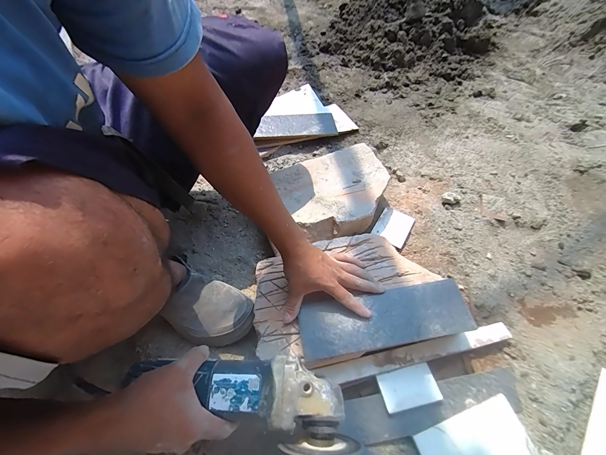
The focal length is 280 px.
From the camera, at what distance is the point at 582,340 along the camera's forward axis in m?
0.497

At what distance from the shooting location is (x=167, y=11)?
24.1cm

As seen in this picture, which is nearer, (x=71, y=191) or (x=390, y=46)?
(x=71, y=191)

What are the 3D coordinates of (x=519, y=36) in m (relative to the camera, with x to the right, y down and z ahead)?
(0.829, -0.730, 1.054)

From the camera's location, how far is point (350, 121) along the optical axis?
2.685 ft

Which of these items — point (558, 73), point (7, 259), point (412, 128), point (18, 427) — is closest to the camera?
point (7, 259)

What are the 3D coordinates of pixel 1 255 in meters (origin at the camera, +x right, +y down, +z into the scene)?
(-0.133, 0.012, 0.122)

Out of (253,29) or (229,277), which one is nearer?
(253,29)

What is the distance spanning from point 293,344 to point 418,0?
1.245 meters

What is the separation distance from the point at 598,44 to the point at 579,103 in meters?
0.260

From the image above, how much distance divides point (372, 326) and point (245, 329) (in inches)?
8.53

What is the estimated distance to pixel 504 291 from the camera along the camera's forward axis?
54.7cm

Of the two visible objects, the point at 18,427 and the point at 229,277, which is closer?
the point at 18,427

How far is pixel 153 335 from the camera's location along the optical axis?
496mm

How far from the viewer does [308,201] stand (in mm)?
583

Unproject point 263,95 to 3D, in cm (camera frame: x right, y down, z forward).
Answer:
(-6.9, -23.2, 48.3)

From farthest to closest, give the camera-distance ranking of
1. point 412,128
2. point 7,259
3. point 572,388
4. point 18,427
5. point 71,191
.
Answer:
point 412,128, point 572,388, point 18,427, point 71,191, point 7,259

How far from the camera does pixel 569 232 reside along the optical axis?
0.612 metres

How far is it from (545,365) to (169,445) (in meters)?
0.564

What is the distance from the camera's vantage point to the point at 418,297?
1.487ft

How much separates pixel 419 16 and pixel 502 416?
4.075 feet

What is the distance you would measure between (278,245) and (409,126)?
2.016 ft

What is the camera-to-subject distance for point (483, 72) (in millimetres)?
965
